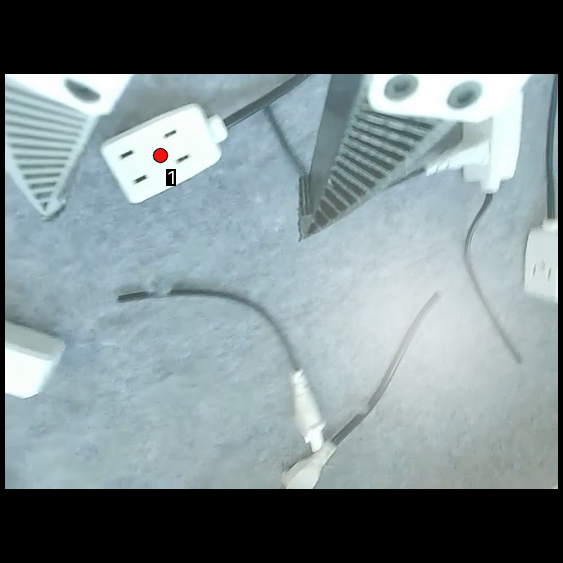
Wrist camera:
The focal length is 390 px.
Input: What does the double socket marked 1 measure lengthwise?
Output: Approximately 0.06 m.
